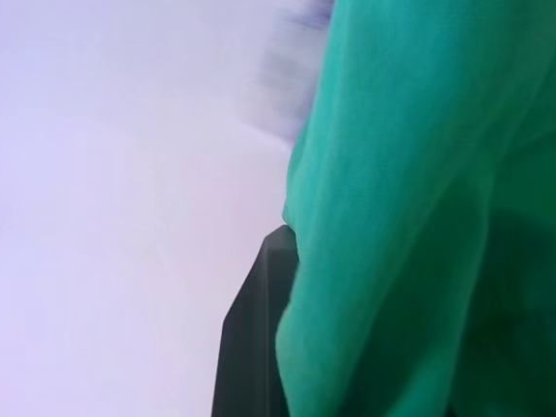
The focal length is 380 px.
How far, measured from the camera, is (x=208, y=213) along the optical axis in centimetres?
49.1

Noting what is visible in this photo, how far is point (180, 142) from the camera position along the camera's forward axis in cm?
47.0

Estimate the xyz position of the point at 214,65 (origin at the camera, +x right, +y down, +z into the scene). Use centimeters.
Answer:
(-7.5, -16.9, 44.4)

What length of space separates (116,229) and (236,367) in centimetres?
47.9

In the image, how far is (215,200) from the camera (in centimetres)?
48.8

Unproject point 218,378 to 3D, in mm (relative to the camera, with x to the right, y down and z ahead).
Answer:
(-9, 27, 61)

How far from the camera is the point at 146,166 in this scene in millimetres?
478

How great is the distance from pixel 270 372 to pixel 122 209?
476 mm

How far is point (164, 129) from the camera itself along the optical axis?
46.9 cm

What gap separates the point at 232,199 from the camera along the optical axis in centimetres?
48.8

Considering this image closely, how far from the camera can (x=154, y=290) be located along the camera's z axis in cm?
50.5

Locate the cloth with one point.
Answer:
[427,209]

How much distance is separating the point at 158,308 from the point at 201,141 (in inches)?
9.08

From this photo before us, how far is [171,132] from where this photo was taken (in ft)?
1.537
